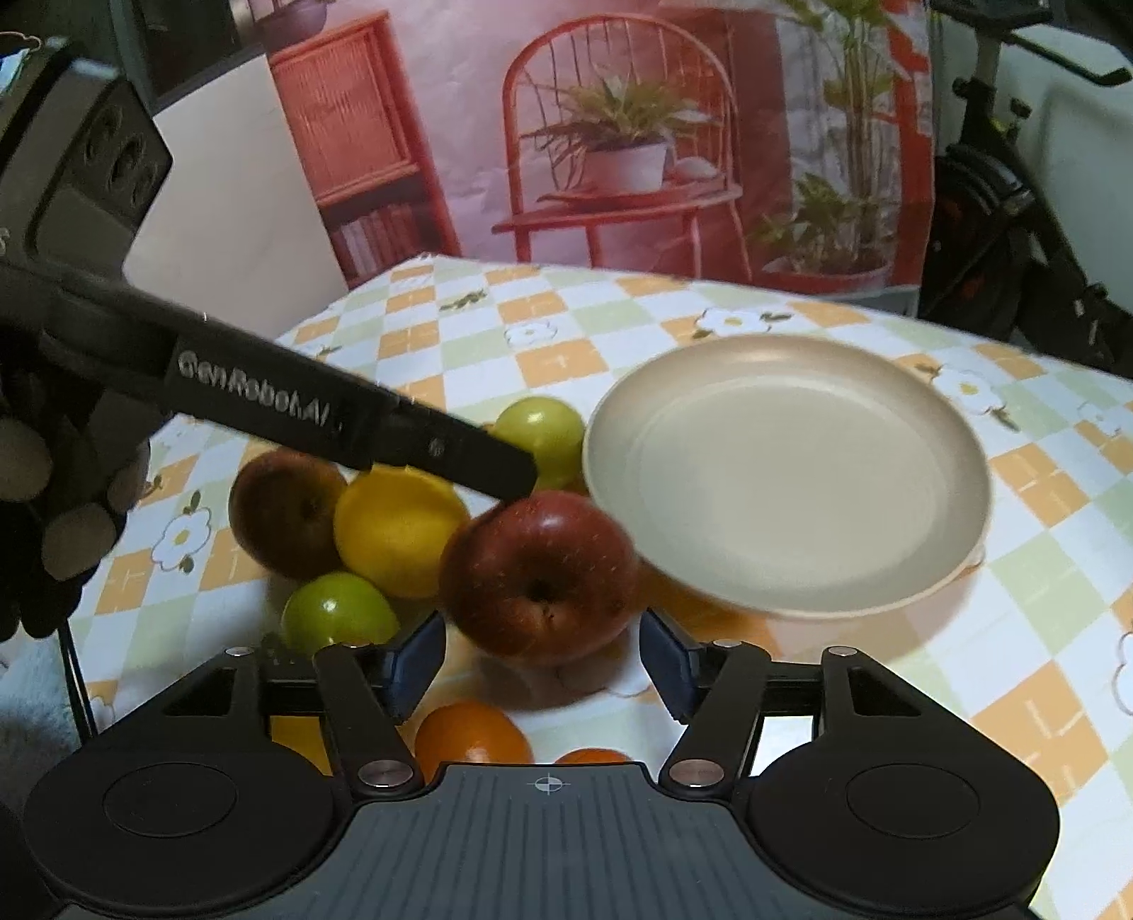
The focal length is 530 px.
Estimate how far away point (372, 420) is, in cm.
10.9
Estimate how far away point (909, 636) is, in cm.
16.1
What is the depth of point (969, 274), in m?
0.827
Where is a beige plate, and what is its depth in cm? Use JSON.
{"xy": [780, 474], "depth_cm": 23.2}
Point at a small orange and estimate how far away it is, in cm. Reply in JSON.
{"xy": [469, 729], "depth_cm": 14.6}
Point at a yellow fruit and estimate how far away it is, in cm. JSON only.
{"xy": [395, 519], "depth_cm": 19.9}
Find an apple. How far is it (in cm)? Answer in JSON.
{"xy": [540, 576], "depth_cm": 13.9}
